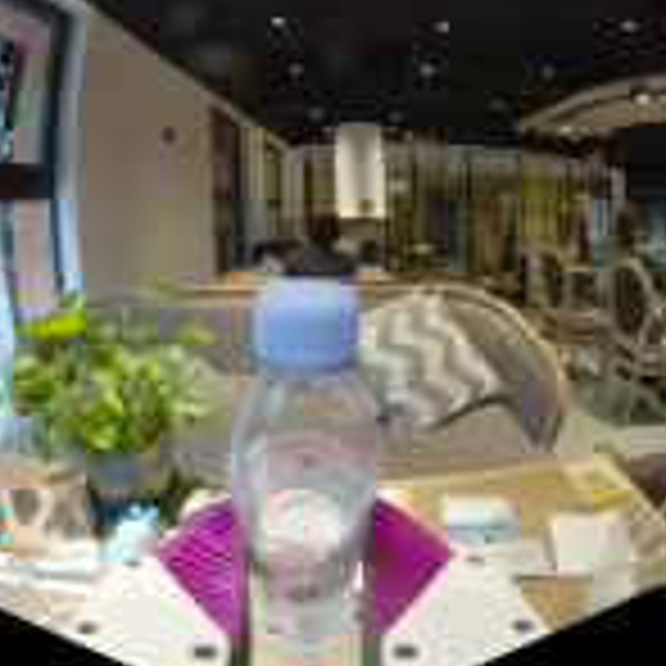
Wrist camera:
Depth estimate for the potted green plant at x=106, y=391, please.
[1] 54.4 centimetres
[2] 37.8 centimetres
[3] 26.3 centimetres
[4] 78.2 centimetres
[2] 37.8 centimetres
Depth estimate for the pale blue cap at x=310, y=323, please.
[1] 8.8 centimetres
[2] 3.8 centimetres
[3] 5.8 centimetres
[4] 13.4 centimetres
[1] 8.8 centimetres
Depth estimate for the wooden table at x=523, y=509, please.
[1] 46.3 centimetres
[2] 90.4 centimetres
[1] 46.3 centimetres
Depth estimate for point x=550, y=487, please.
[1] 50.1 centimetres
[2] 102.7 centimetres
[1] 50.1 centimetres
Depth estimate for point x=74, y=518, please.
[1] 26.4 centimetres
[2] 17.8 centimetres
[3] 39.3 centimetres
[3] 39.3 centimetres
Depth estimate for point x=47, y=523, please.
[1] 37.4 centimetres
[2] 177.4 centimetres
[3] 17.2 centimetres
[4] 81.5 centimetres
[1] 37.4 centimetres
